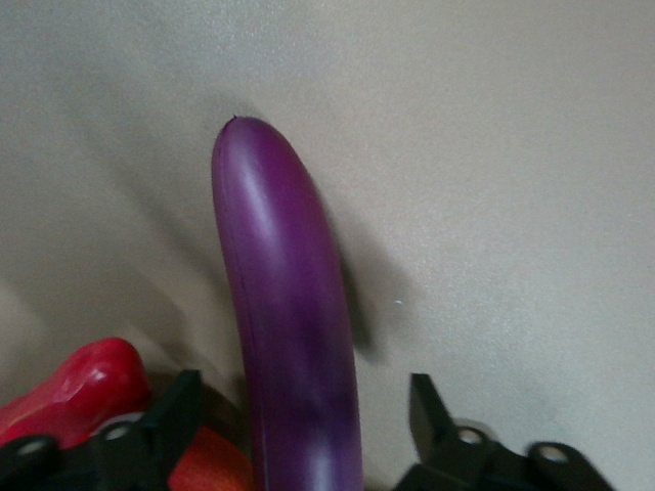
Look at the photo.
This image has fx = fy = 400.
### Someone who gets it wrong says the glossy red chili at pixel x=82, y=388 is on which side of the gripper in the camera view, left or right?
Right.

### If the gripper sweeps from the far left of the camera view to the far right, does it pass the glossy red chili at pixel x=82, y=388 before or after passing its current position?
Before.

